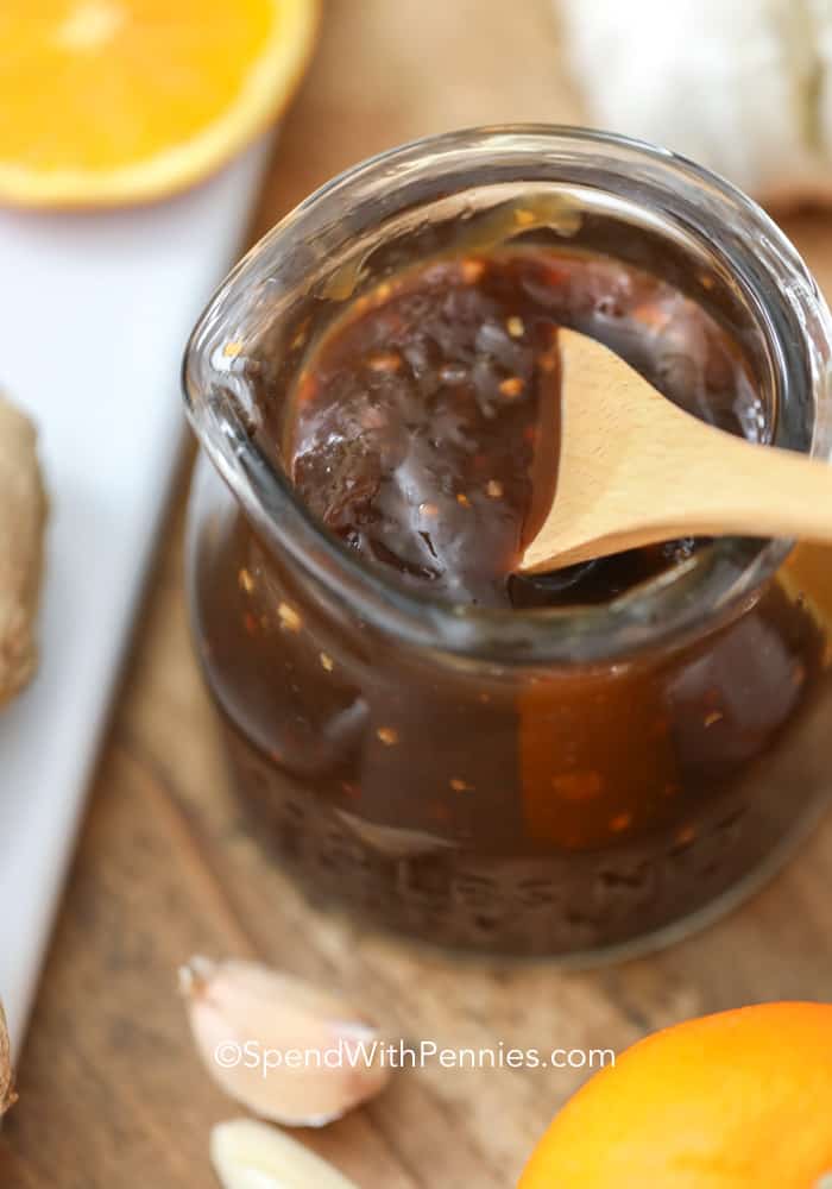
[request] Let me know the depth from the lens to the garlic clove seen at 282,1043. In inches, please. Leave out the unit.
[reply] 12.0
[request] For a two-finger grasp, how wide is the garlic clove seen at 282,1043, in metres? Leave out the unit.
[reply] 0.017
